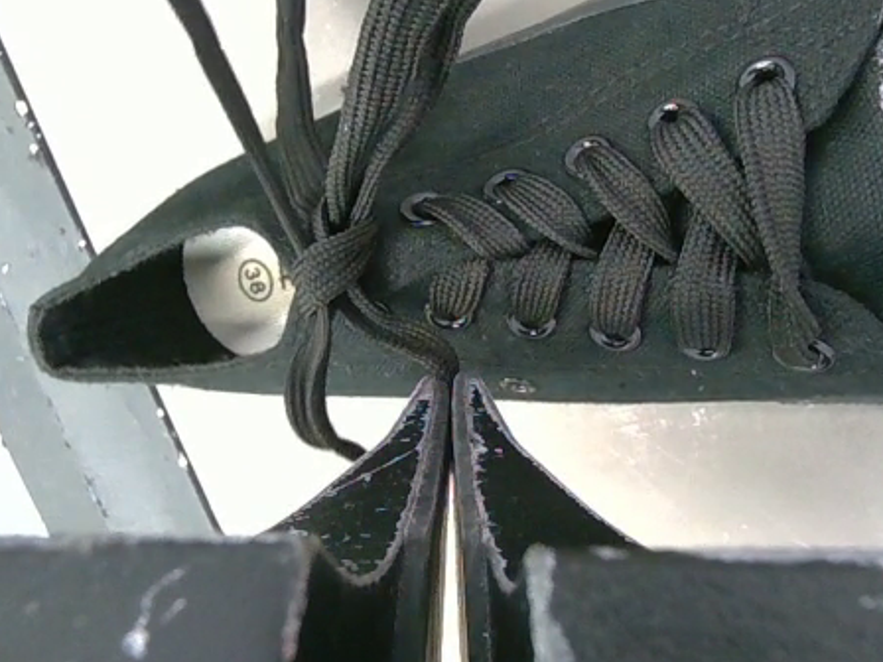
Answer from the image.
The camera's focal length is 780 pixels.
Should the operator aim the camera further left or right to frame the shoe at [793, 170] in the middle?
right
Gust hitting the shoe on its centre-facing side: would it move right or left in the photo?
right
